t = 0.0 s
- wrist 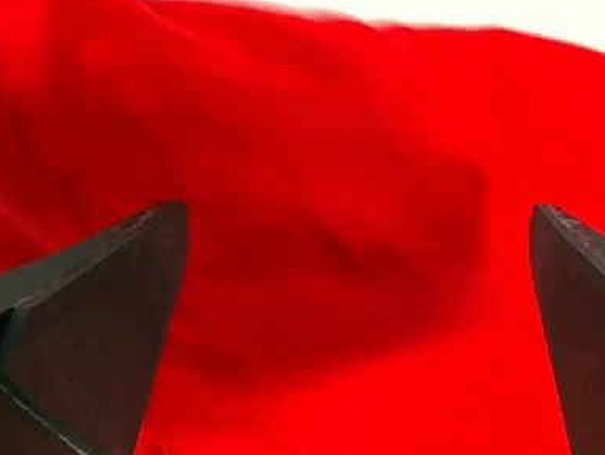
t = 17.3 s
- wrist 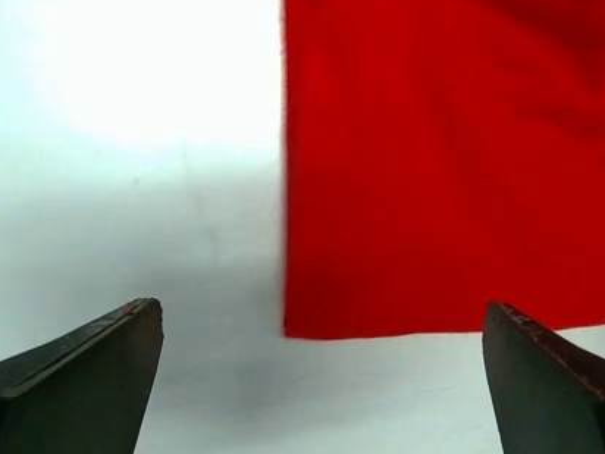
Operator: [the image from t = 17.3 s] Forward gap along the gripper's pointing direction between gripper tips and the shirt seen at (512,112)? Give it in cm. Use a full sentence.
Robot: The forward distance from the fingertips along the gripper's pointing direction to the shirt seen at (512,112) is 14.2 centimetres.
